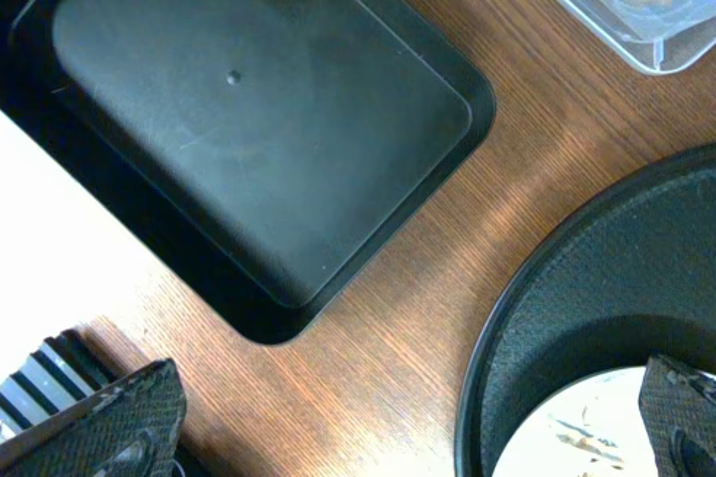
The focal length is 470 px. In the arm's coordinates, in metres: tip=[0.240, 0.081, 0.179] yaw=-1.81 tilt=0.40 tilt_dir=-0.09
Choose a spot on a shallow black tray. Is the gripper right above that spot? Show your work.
Shallow black tray: pixel (684, 271)
Spot straight below the gripper: (434, 251)
Offset right in the image ≈ 0.145 m
Offset up in the image ≈ -0.009 m
Image right, in the arm's axes = (cos(yaw), sin(yaw)) = (cos(-1.81), sin(-1.81)) = (-0.237, -0.972)
Image up, in the arm's axes = (-sin(yaw), cos(yaw)) = (0.972, -0.237)
Move = offset right × image right + offset up × image up = 0.145 × (-0.237, -0.972) + (-0.009) × (0.972, -0.237) = (-0.043, -0.139) m
Goal = tip + move = (0.240, 0.081) + (-0.043, -0.139) = (0.197, -0.058) m
Length of the move = √((-0.043)² + (-0.139)²) = 0.145 m
Lined up (within 0.02 m)? 0.145 ≥ 0.02, so no
